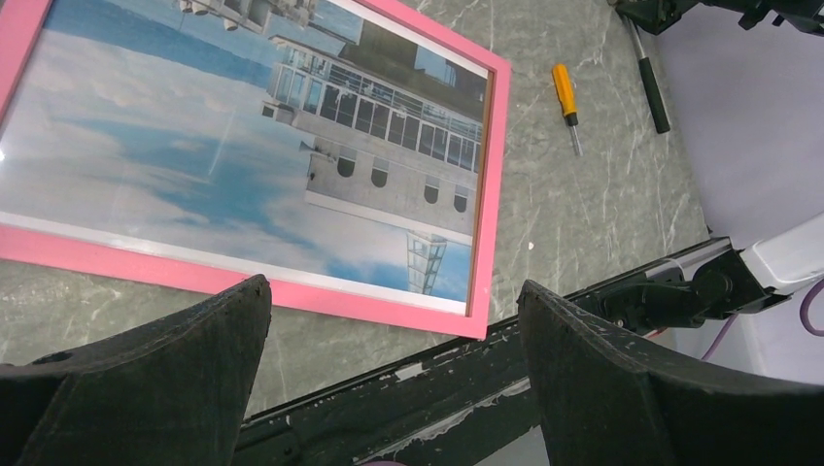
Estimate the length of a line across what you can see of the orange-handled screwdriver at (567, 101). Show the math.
Real size ≈ 12.8 cm
Edges: (557, 64), (581, 154)
Size in the image = √((581 − 557)² + (154 − 64)²) = 93 px
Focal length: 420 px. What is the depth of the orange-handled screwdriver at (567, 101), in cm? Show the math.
Distance from the camera = focal length × real size ÷ size in the image = 420 × 12.8 ÷ 93 = 57.8 cm
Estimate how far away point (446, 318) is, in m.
0.42
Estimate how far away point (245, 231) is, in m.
0.35
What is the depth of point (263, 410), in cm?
34.2
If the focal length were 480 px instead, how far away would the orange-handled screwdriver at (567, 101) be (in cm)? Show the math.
Distance from the camera = focal length × real size ÷ size in the image = 480 × 12.8 ÷ 93 = 66.1 cm
